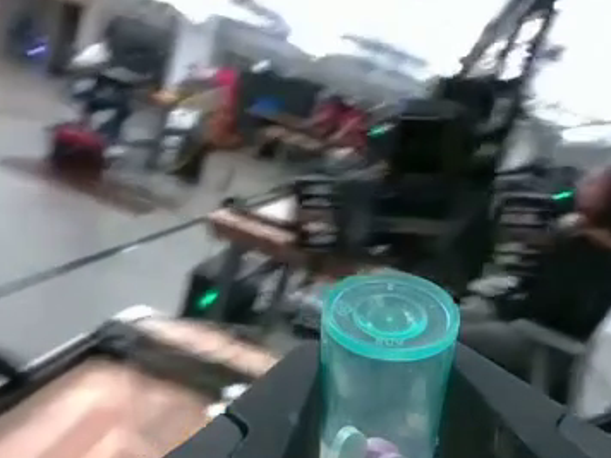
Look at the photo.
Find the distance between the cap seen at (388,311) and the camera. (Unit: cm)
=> 10 cm
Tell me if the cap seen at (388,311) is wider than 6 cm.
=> no
